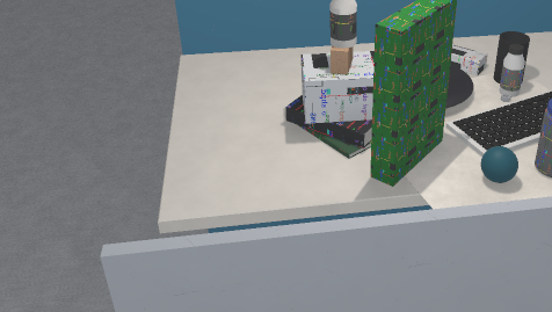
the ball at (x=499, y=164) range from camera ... 1.1m
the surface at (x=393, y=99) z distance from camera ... 1.0m
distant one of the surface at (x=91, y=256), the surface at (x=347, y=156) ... The surface at (x=91, y=256)
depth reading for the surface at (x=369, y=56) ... 1.2m
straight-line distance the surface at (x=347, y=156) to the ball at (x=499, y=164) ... 0.3m
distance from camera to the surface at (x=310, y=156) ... 1.2m
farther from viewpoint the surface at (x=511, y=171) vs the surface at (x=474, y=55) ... The surface at (x=474, y=55)
